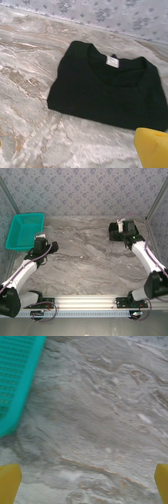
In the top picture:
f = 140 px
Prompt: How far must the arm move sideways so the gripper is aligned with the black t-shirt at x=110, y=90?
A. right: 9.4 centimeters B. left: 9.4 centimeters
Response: A

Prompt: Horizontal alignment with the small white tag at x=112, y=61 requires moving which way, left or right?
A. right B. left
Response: A

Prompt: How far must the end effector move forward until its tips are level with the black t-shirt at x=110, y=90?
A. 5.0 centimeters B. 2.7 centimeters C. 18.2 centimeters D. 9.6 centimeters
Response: C

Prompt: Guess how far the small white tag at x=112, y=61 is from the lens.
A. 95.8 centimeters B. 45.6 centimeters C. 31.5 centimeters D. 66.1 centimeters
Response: C

